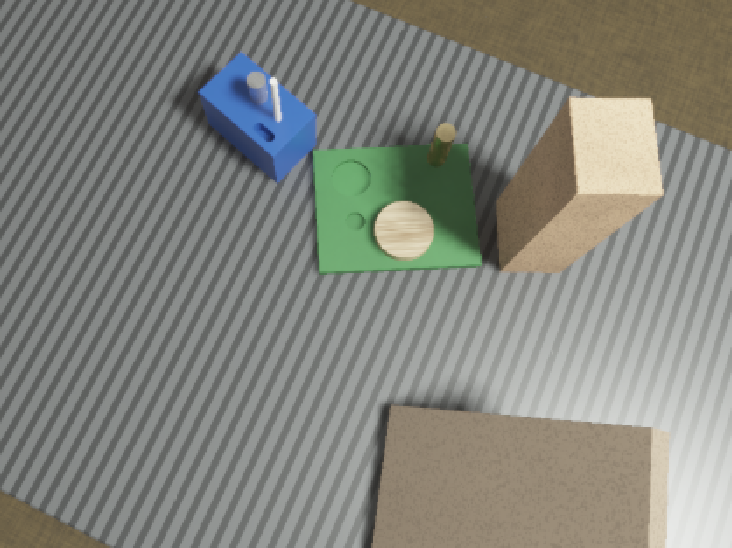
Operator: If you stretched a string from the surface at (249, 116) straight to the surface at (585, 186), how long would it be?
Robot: 11.8in.
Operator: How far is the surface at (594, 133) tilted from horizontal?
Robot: 0°.
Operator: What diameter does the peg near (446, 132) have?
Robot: 0.7in.
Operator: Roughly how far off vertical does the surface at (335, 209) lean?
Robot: 90°.
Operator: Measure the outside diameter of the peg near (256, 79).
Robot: 0.6in.
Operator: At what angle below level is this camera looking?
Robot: 76°.
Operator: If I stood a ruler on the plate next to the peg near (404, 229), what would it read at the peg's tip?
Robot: 0.5in.
